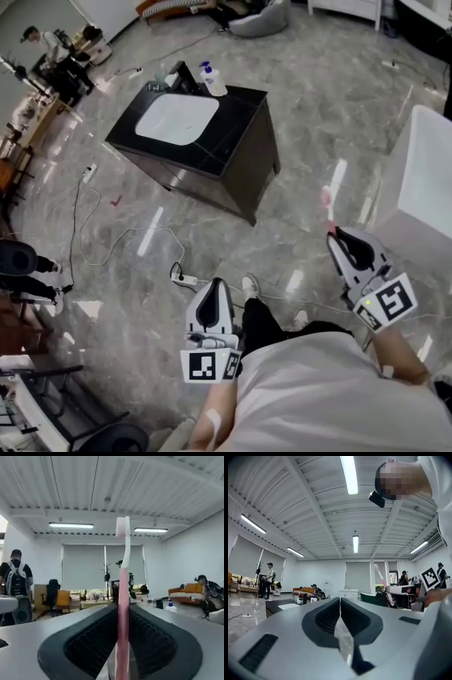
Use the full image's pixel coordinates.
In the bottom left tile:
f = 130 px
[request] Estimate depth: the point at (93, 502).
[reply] roughly 2.68 m
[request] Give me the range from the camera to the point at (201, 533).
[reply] roughly 3.44 m
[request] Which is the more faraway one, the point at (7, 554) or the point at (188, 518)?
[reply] the point at (7, 554)
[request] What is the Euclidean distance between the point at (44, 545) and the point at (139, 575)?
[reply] roughly 4.03 m
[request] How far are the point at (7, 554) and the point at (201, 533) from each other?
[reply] roughly 7.12 m
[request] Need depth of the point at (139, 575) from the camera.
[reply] roughly 5.35 m
